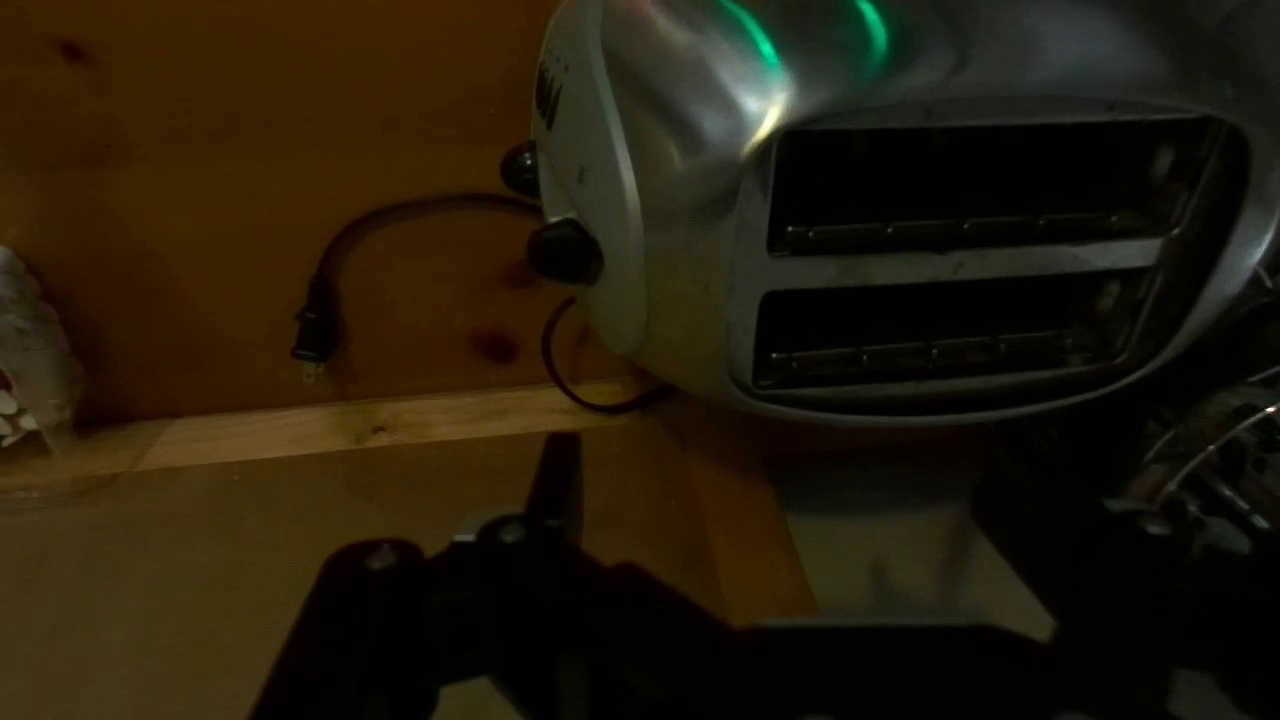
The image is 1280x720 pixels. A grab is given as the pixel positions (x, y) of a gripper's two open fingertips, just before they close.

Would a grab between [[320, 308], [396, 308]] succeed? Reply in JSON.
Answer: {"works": false, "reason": "finger_hits_object"}

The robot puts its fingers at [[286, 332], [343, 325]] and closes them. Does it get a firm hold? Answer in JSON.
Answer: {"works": true}

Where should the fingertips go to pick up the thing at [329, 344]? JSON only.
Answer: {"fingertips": [[276, 328], [352, 324]]}

